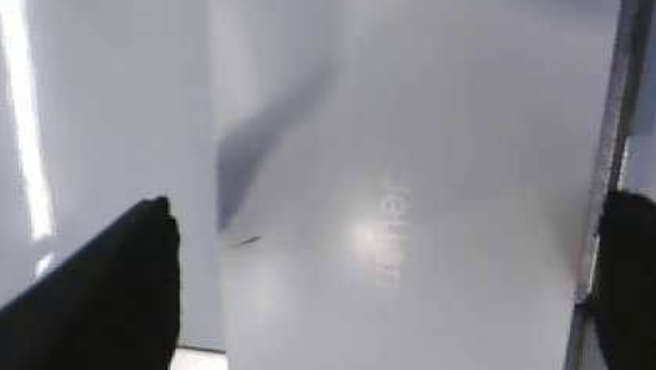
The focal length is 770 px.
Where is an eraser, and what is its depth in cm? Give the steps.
Pixel: (420, 127)
Endpoints: (215, 98), (596, 148)
Apparent size = √((596 − 215)² + (148 − 98)²) = 384 px
Physical size ≈ 6.0 cm
Distance = focal length × physical size ÷ apparent size = 770 × 6.0 ÷ 384 = 12.0 cm
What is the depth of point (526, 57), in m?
0.114
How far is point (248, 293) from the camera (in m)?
0.135
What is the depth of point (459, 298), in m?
0.130
